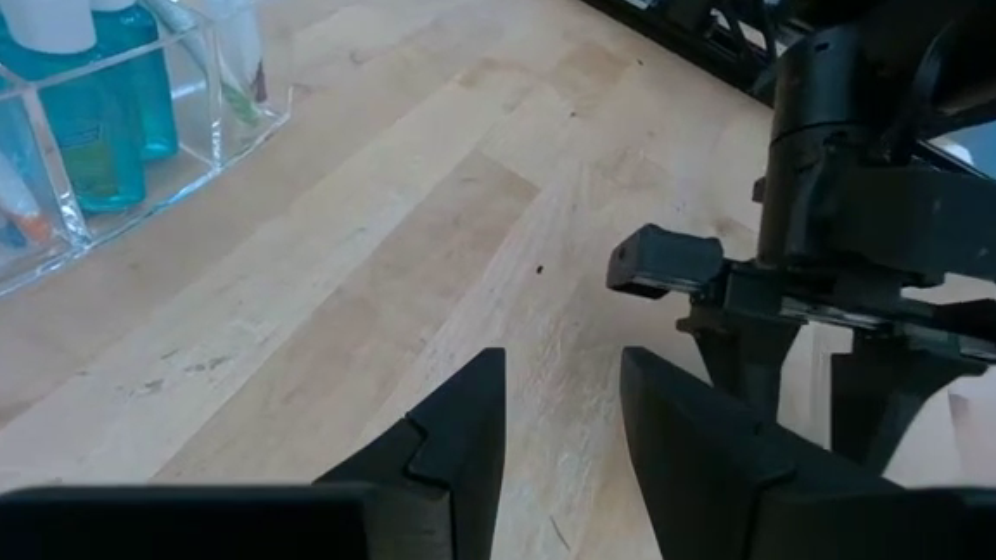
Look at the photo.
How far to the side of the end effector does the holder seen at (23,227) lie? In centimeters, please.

Left 18.2 centimeters

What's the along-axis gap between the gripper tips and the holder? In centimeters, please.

9.2 centimeters

